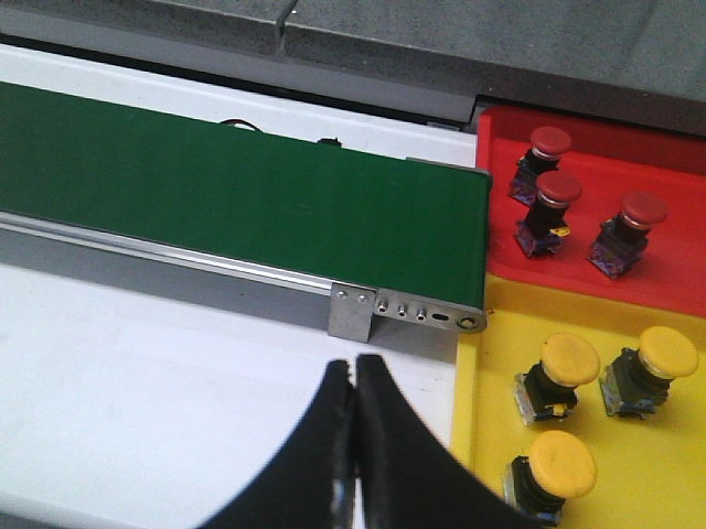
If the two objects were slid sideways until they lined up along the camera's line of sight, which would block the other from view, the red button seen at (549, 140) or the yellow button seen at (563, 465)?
the yellow button
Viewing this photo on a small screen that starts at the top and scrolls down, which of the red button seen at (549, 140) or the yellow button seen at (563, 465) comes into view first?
the red button
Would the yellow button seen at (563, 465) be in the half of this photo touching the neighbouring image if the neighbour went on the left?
no
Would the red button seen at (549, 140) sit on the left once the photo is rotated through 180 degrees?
yes
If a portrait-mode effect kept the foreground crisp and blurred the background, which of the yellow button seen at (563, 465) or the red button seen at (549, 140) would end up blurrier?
the red button
